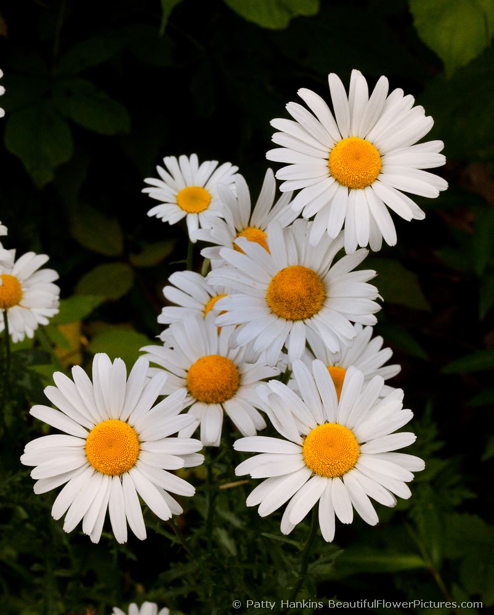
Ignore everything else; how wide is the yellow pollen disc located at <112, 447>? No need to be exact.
2 centimeters

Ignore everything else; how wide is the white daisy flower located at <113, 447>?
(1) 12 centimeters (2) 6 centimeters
(2) 6 centimeters

